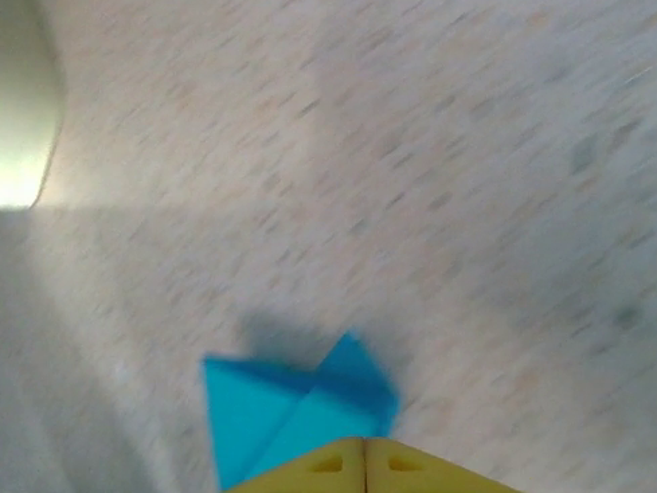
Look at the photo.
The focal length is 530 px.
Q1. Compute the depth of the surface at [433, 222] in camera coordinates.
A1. 5.0in

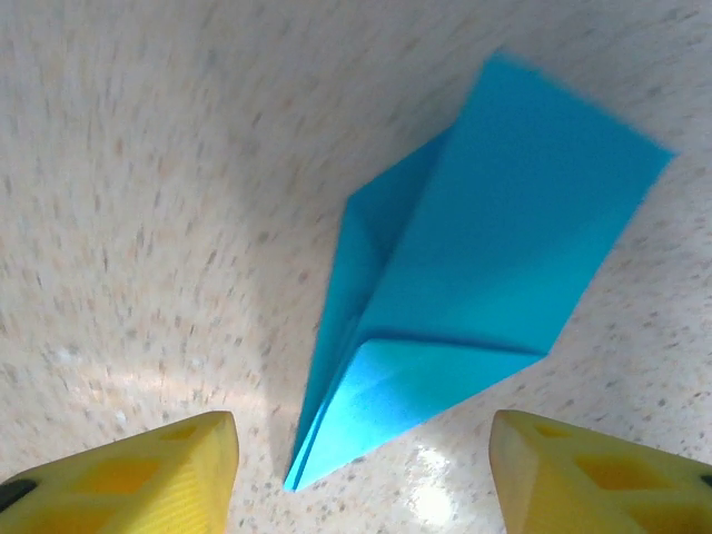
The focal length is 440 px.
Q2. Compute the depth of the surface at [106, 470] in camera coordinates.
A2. 2.8in

